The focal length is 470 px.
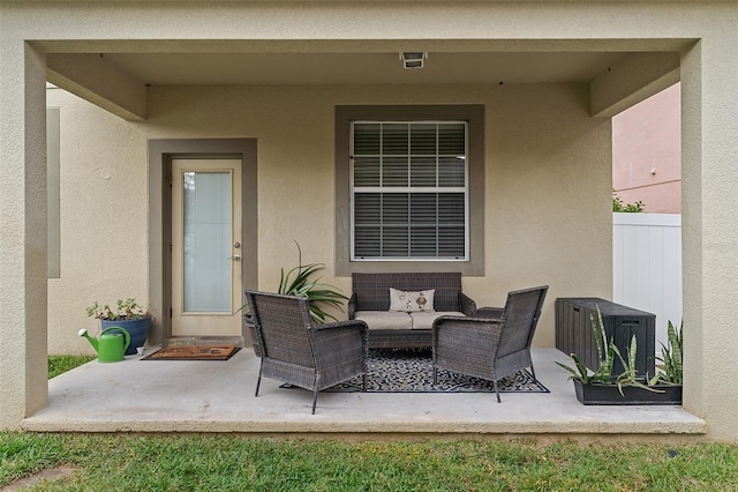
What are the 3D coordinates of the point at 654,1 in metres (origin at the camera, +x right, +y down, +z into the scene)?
(1.96, -1.68, 3.24)

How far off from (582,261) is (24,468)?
5481 mm

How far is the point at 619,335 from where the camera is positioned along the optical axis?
13.8ft

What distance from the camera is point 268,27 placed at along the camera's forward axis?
327 cm

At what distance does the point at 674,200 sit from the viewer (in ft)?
28.3

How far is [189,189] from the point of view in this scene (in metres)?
5.76

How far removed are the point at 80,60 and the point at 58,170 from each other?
5.87 ft

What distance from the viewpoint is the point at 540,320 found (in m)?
5.54

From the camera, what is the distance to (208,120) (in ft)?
18.3

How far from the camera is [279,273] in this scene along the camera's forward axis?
5.60m

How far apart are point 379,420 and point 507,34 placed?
280 centimetres

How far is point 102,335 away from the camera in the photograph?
4.90m

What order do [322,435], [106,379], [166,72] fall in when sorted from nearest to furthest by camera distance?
[322,435] → [106,379] → [166,72]

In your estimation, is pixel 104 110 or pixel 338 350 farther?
pixel 104 110

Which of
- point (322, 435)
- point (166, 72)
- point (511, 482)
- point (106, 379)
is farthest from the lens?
point (166, 72)

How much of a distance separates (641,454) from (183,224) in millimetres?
5116

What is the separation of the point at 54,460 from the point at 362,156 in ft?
13.5

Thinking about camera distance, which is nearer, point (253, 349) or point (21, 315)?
point (21, 315)

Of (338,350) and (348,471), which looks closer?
(348,471)

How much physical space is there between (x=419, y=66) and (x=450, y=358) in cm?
255

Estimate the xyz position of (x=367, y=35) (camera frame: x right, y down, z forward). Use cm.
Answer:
(-1, -147, 329)

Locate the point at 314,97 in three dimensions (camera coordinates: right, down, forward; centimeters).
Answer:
(-65, -175, 558)

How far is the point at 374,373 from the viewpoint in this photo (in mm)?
4289
